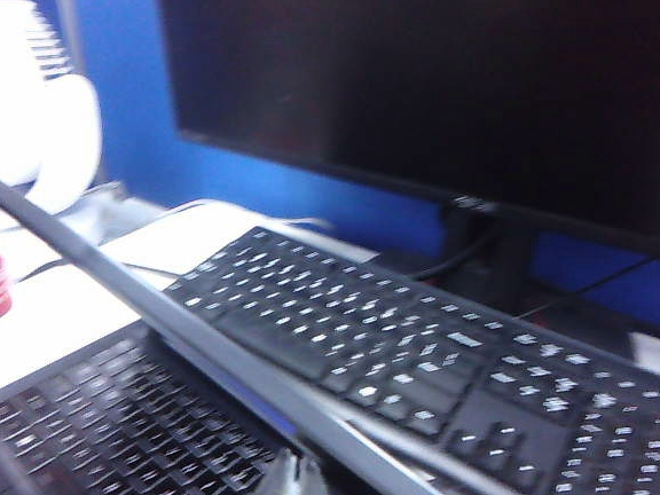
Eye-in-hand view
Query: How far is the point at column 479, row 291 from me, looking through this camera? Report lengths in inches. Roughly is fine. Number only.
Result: 18
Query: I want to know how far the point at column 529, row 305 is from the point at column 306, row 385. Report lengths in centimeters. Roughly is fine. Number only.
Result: 22
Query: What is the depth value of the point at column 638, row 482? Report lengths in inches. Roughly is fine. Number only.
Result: 12
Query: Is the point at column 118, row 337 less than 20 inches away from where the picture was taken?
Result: yes
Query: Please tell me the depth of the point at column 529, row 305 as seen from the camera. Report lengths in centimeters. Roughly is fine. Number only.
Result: 47
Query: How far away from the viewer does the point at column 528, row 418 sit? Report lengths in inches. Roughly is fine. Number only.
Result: 14
